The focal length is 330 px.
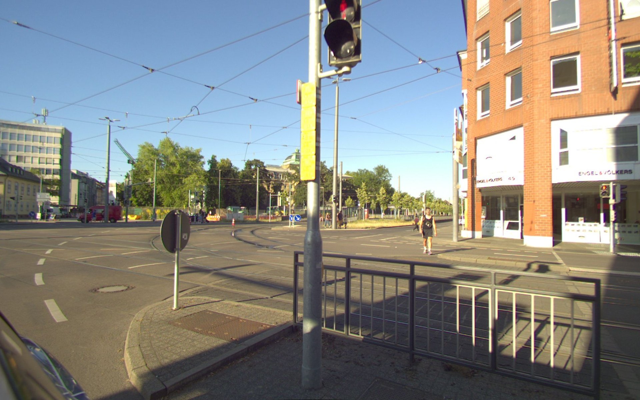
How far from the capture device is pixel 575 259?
1253 centimetres

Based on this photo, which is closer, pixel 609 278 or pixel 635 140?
pixel 609 278

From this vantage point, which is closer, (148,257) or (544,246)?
(148,257)

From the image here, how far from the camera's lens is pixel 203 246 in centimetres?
1463

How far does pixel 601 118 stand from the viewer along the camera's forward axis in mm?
16282

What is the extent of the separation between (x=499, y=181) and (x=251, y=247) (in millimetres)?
14582

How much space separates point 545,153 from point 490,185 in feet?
10.8

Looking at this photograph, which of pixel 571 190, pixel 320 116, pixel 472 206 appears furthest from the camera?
pixel 472 206

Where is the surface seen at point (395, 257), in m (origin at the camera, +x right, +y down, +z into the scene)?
(2.79, 1.97, 11.57)

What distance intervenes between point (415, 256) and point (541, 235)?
9938mm

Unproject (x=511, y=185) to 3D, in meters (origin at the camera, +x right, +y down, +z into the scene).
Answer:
(11.12, -0.76, 18.84)

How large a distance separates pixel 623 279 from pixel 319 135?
8.84 m

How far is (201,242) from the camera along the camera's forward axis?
1639 centimetres

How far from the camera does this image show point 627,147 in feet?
50.5

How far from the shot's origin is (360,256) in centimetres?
1178

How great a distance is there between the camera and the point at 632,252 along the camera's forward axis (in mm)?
15688

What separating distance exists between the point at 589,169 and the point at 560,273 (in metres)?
10.8

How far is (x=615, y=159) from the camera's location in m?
15.6

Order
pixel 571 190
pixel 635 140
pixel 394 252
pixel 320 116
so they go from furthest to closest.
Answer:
pixel 571 190 → pixel 635 140 → pixel 394 252 → pixel 320 116

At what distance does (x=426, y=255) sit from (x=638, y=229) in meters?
15.1

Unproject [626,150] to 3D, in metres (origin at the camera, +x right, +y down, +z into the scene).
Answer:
(14.42, -2.19, 15.38)

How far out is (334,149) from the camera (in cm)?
3167

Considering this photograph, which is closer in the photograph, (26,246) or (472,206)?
(26,246)
